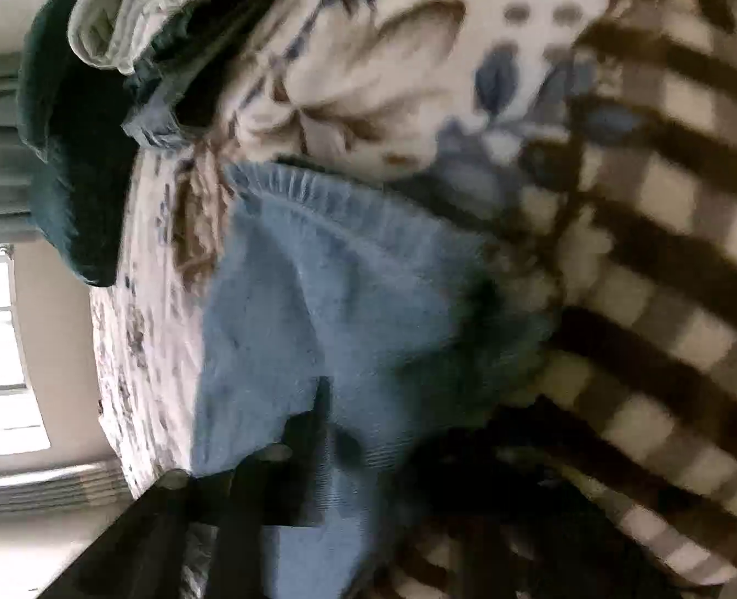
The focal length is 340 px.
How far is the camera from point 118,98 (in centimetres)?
32.4

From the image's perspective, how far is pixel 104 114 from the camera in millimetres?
327

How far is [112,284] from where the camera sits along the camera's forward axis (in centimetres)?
50.3

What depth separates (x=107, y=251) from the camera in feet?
1.511

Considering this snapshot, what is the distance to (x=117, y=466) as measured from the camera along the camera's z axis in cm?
160.9

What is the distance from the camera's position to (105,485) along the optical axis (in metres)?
1.544

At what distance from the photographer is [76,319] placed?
49.74 inches

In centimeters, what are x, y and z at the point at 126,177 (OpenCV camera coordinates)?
(-39.8, -20.3, 43.0)

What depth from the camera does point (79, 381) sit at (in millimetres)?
1376

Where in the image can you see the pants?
[337, 312]
